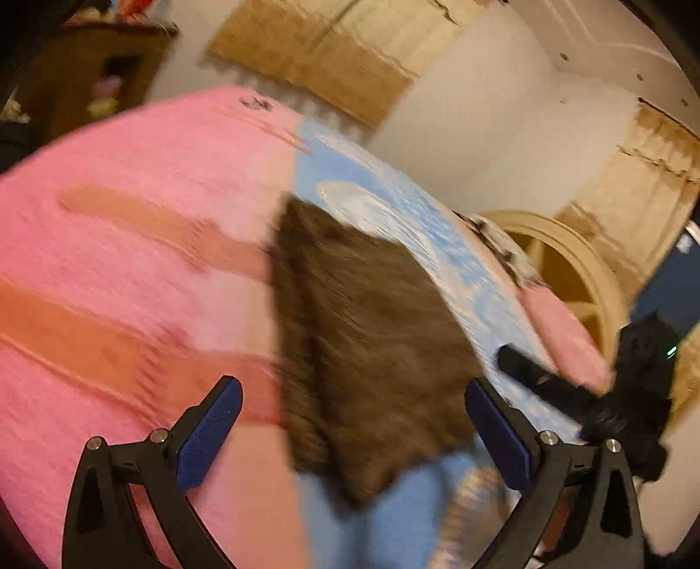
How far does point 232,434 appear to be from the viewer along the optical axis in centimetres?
10.9

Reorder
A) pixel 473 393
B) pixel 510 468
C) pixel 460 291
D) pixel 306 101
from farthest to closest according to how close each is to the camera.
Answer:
pixel 306 101 > pixel 460 291 > pixel 473 393 > pixel 510 468

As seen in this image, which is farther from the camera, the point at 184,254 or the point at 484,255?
the point at 484,255

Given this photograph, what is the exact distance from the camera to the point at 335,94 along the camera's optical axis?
152.6cm

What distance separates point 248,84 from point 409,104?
1244 mm

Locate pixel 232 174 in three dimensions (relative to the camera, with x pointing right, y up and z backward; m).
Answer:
(-0.136, 0.143, -0.260)

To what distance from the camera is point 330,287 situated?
0.20 metres

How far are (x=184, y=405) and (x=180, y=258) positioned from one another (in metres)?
0.10

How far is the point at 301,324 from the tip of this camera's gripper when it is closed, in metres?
0.06

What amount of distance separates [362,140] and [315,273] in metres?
2.11

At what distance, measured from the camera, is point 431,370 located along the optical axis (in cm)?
20.9

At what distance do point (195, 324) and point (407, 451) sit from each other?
150mm

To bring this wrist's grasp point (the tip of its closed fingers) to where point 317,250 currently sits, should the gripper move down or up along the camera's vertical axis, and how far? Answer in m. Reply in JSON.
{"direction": "up", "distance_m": 0.076}

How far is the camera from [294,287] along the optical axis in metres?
0.20

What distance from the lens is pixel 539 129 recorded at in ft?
4.83

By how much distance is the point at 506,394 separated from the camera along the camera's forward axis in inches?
12.94

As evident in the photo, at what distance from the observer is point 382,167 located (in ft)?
3.47

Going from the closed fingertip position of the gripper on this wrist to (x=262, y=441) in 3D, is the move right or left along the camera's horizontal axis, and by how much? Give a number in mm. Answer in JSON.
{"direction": "left", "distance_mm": 45}

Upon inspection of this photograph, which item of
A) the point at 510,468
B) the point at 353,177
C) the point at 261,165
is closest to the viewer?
the point at 510,468

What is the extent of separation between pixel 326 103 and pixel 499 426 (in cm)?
217.4

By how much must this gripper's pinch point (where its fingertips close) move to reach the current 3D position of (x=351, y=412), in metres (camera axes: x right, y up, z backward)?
(0.000, -0.030, -0.014)

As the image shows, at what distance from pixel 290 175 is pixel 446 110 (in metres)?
2.12

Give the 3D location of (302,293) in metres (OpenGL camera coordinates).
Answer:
(-0.037, 0.005, -0.195)

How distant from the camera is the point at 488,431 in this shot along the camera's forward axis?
0.268 ft

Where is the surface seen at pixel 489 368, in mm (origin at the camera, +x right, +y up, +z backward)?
(199, -99, -345)

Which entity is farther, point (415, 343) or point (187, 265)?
point (415, 343)

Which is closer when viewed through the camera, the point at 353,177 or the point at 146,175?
the point at 146,175
